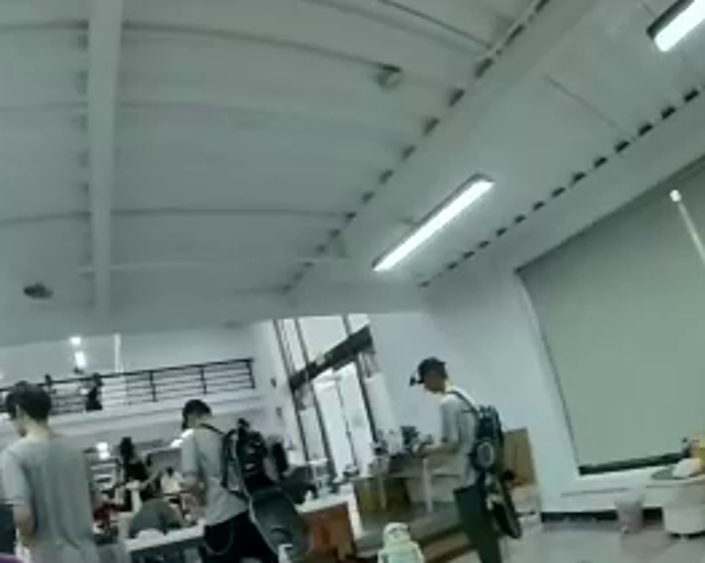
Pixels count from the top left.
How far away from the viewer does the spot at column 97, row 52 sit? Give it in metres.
1.28
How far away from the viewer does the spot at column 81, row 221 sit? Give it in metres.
2.20
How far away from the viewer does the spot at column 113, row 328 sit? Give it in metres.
3.11
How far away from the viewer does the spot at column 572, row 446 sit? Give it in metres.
3.90
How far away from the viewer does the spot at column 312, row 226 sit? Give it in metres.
3.32
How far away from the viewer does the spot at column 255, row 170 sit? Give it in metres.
2.50
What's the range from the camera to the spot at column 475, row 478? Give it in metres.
2.56
